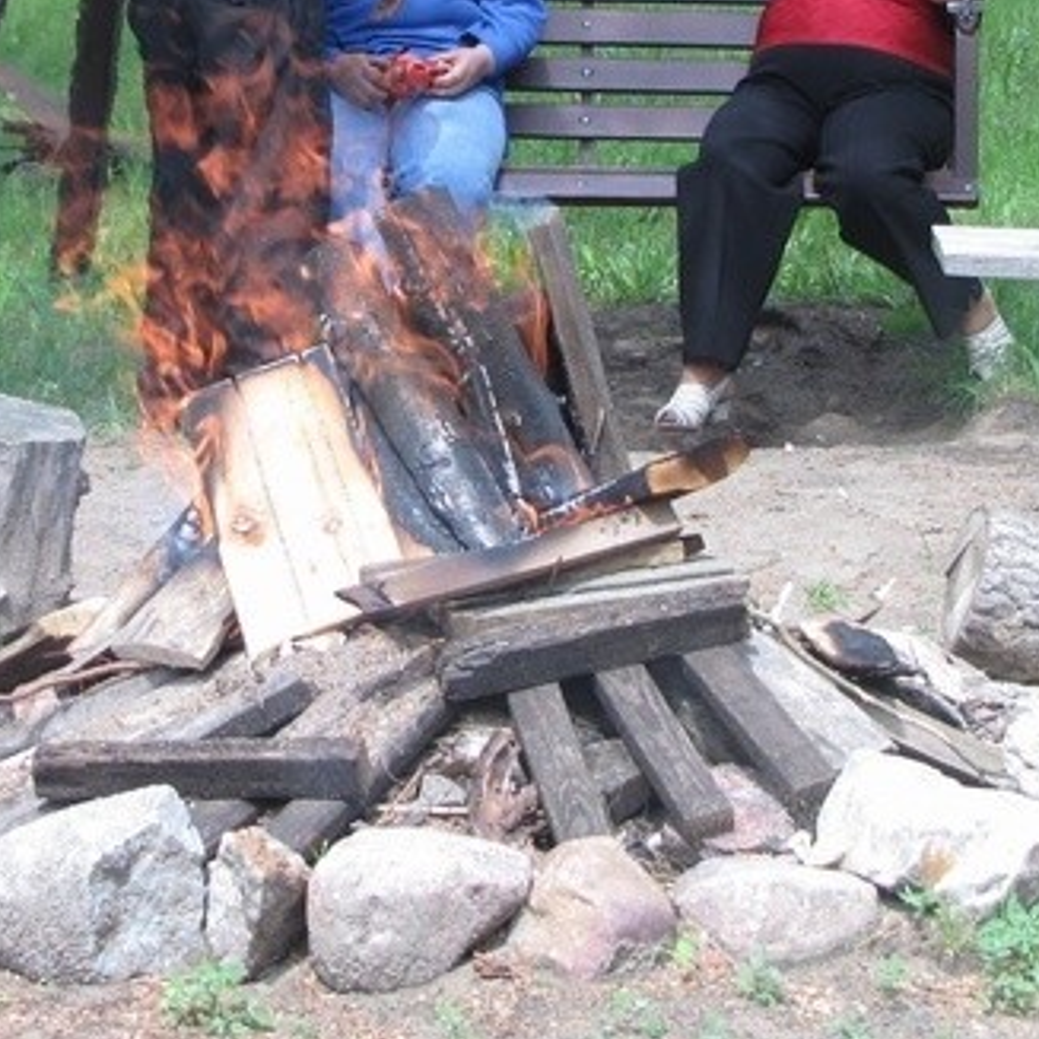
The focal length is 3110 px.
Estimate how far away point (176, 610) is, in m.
4.590
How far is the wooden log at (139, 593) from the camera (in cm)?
481.2
